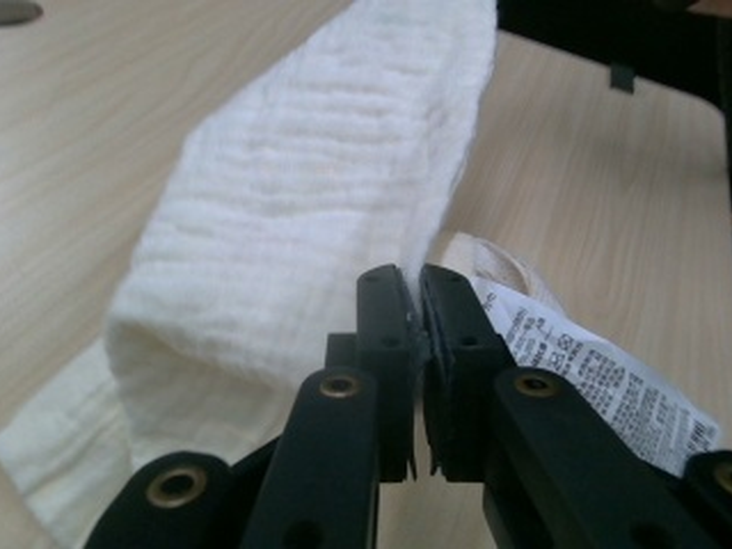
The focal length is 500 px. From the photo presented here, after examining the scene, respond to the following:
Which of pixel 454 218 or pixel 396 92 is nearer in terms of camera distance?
pixel 396 92

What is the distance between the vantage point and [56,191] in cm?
25.1

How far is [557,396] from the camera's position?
0.07 metres

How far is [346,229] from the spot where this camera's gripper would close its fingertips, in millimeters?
50

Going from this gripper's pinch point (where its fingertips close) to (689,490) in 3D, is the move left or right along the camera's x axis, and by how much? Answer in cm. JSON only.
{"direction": "right", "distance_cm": 2.9}

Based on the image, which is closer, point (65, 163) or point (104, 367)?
point (104, 367)

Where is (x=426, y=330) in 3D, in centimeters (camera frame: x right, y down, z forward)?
(1.2, 1.1, 9.5)

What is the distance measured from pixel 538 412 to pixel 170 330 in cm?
11.5

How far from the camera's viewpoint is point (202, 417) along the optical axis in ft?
0.56

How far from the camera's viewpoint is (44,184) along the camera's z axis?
252 mm

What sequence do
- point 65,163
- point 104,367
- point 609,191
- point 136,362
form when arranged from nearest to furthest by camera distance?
point 136,362
point 104,367
point 65,163
point 609,191

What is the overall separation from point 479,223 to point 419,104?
12.6cm

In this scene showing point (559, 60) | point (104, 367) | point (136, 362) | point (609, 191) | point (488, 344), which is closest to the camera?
point (488, 344)

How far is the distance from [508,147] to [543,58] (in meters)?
0.16

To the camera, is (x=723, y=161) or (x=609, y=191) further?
(x=723, y=161)

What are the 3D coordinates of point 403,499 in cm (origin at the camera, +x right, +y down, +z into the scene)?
(1.4, 8.2, 18.0)

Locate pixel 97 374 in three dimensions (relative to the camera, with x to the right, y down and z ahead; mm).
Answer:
(-105, 39, 192)

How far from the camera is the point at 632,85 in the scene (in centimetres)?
42.2

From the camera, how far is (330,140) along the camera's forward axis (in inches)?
6.69

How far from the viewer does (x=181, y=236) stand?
0.16 m

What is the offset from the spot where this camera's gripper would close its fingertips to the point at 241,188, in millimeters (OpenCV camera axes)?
(-51, -37, 55)

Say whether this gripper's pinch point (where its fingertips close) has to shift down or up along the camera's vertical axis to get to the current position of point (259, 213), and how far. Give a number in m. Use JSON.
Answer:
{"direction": "up", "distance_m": 0.028}

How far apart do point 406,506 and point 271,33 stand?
0.36m

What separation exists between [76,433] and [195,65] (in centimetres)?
26.6

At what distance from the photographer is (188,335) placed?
14.5 cm

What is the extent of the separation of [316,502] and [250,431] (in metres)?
0.13

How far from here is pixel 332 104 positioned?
174 millimetres
